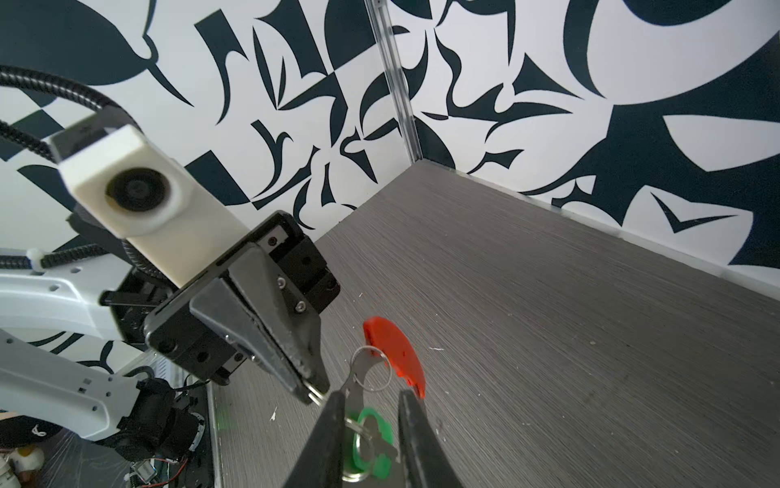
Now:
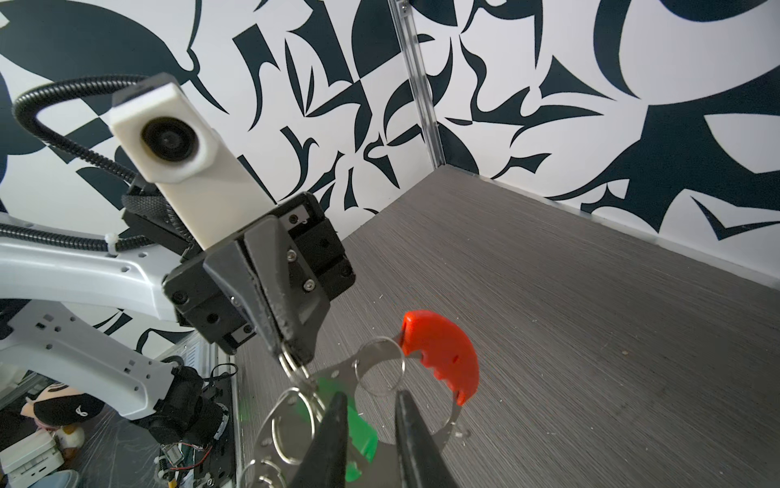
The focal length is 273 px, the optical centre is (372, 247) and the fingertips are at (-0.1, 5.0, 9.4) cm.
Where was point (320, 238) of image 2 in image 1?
[302, 257]
